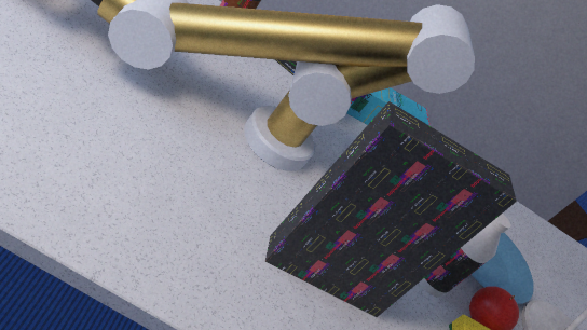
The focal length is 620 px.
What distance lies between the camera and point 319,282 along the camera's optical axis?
0.879 metres

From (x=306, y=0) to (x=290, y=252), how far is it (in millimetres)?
919

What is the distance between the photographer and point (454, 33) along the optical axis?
849mm

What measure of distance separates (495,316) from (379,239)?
0.304 meters

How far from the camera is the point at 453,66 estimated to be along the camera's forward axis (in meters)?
0.870

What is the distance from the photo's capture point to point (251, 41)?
88.6 cm

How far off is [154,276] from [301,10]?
102.8 cm

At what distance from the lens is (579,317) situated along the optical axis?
3.596 feet

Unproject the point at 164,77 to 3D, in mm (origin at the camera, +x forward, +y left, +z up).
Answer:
(1016, 213, 145)

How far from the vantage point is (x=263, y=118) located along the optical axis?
103.0 cm

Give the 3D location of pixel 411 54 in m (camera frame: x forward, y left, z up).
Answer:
(0.867, -0.167, 0.156)

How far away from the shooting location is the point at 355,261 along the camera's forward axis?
845 millimetres

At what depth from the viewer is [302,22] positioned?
88.3 centimetres

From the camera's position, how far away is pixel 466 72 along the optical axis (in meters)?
0.874

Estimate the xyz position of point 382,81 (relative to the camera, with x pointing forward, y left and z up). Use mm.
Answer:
(919, -133, 125)
